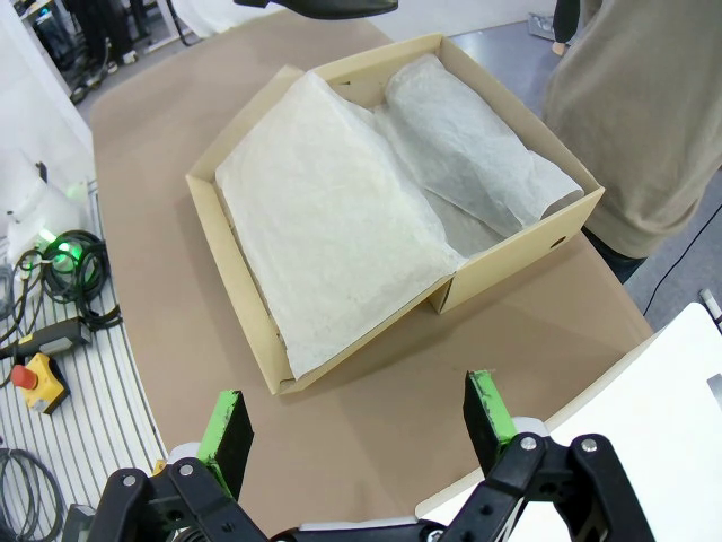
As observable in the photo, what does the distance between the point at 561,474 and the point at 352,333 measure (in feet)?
1.022

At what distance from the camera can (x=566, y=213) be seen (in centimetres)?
37.9

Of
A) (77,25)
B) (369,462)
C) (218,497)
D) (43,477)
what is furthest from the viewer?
(77,25)

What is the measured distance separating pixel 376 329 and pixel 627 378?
23.2 cm

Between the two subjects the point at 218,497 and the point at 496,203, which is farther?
the point at 496,203

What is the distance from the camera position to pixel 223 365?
0.448 metres

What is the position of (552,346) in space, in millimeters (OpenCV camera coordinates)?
(221, 78, 435)

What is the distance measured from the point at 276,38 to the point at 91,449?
32.98 inches

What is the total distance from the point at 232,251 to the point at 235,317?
85 mm

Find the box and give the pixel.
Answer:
[518, 254]

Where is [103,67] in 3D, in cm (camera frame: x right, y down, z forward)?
(-181.0, -148.2, 217.2)

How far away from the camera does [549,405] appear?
406mm

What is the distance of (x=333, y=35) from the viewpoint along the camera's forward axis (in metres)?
0.707

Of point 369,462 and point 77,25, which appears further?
point 77,25

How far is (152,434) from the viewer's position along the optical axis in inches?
21.45

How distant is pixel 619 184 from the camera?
51.7 centimetres

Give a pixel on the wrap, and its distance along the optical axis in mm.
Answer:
(464,136), 457 mm

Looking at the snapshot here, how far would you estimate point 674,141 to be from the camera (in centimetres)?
40.2

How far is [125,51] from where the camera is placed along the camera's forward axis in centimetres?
219.6
